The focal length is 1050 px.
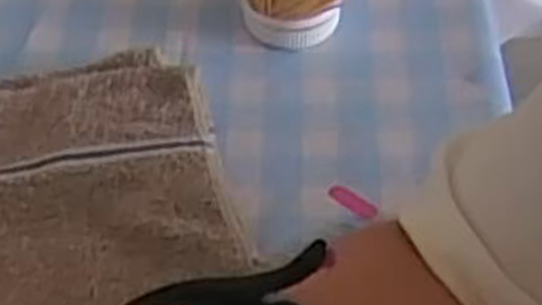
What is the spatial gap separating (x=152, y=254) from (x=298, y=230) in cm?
8.7

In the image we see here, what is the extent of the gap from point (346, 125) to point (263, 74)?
58 mm

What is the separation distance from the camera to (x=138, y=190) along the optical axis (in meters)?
0.502

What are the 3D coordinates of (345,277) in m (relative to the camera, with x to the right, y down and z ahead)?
(0.024, 0.040, 0.337)

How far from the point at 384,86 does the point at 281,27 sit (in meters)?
0.068

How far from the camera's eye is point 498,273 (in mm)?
359

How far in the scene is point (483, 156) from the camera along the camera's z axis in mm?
384

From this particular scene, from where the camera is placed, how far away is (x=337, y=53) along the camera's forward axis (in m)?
0.610

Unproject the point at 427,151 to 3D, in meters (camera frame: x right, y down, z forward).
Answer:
(0.083, -0.001, 0.563)

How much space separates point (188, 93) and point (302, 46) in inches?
3.74

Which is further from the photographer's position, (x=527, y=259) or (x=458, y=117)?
(x=458, y=117)

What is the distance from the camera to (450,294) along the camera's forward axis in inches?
14.37

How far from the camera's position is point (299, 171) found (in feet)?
1.822

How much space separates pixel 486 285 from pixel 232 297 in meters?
0.104

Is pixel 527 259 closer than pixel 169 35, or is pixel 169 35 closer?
pixel 527 259

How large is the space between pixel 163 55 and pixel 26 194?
0.380ft

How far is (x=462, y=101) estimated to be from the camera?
1.923ft

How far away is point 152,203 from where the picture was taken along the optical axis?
0.497m

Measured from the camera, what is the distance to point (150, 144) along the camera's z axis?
0.527 m

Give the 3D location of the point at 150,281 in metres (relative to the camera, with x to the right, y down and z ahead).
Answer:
(-0.054, 0.058, 0.473)
